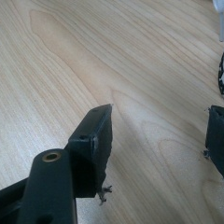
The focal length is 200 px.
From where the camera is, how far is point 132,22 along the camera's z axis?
162mm

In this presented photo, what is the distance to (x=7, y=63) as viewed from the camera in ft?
0.553

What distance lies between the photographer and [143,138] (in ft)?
0.370

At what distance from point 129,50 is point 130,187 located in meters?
0.096

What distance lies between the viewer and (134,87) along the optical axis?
0.430 ft

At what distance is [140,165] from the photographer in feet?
0.347

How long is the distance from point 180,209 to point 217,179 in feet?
0.076

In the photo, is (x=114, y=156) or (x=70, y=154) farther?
(x=114, y=156)

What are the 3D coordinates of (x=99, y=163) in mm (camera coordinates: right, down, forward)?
(-4, 19, 76)

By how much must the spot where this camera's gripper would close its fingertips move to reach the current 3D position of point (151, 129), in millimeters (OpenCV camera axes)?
(-1, 3, 4)

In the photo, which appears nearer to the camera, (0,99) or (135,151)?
(135,151)

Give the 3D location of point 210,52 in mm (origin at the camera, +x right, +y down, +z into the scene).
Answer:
(67, -41, 131)

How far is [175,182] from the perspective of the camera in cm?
9.8

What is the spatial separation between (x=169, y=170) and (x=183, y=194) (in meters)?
0.013

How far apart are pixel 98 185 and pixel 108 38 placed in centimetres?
11.7

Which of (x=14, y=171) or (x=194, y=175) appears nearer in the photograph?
(x=194, y=175)

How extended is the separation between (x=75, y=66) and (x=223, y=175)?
0.390 ft

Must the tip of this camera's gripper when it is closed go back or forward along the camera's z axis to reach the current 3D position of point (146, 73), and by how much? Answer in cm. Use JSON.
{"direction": "forward", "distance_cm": 2.4}

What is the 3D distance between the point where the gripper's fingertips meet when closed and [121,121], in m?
0.021

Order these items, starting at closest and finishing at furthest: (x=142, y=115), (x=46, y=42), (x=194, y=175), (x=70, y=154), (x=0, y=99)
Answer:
(x=70, y=154)
(x=194, y=175)
(x=142, y=115)
(x=0, y=99)
(x=46, y=42)

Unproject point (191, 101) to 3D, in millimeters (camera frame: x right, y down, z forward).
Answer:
(48, -6, 116)

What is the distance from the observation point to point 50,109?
0.137 meters

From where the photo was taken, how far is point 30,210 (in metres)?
0.051

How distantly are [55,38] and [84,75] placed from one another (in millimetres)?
50

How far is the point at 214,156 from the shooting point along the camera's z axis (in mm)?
84

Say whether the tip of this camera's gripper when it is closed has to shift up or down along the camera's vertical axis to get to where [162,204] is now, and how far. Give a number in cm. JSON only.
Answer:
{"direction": "down", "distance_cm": 3.8}

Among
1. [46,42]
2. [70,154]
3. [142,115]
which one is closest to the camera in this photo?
[70,154]
